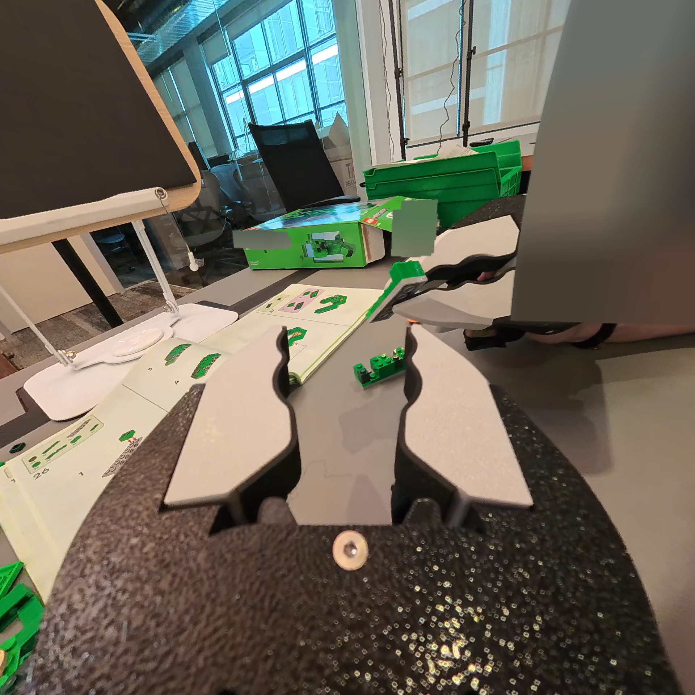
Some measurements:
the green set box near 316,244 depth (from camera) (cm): 51.4
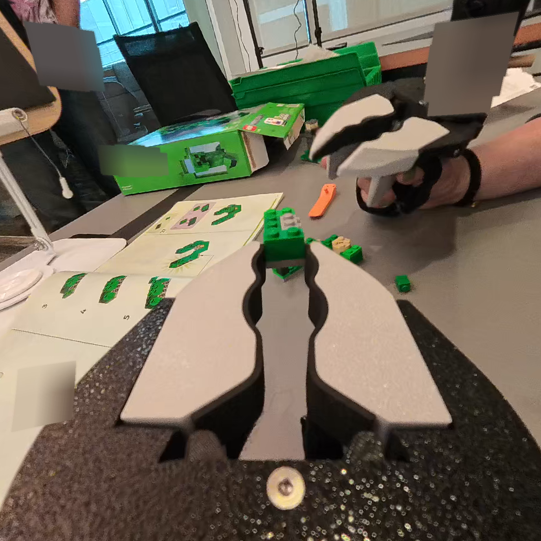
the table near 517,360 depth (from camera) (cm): 17.0
